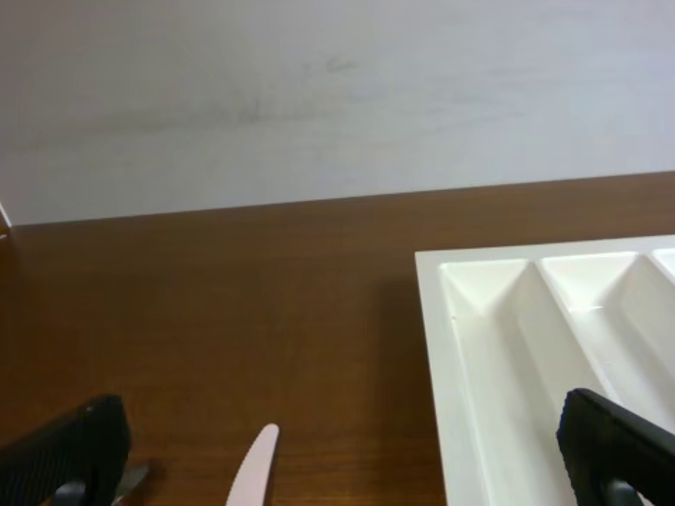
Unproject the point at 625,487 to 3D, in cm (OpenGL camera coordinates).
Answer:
(5.0, -4.1, -7.8)

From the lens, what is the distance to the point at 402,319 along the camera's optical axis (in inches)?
15.07

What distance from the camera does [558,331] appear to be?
304 millimetres

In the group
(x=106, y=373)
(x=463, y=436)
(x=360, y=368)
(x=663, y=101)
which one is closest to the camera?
(x=463, y=436)

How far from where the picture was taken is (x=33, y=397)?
357 millimetres

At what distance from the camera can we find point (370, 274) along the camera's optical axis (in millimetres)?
449

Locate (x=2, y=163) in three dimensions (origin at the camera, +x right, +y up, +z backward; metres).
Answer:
(-0.455, 0.121, -0.624)

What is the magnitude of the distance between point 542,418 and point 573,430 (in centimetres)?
22.3

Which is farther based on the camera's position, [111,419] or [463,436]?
[463,436]

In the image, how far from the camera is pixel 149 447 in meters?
0.301

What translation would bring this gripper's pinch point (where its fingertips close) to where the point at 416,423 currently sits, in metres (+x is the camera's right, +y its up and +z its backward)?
(0.050, -0.076, -0.196)

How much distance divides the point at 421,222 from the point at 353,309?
0.175 metres

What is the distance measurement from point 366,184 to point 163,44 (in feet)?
0.981

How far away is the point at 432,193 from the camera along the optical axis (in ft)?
1.973

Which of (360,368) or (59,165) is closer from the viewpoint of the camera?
(360,368)

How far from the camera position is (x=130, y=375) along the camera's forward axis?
0.363m

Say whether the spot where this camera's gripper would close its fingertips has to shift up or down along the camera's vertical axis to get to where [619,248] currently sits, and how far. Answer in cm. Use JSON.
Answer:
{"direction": "up", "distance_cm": 3.8}

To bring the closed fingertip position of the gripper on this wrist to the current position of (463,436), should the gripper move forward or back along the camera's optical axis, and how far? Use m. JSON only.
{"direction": "forward", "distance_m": 0.127}

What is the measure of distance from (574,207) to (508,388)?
30.1 cm

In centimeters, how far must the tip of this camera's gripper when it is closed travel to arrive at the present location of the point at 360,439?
21.0

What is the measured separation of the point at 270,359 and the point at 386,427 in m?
0.112

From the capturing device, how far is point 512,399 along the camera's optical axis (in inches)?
11.86

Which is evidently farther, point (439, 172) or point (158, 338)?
point (439, 172)

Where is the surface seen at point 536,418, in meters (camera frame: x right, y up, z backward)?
(0.127, -0.105, -0.286)

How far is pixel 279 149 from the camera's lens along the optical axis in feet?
1.957

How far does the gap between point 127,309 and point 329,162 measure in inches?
11.95

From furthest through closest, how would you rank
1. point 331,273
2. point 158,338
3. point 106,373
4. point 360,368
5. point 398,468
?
point 331,273 > point 158,338 > point 106,373 > point 360,368 > point 398,468
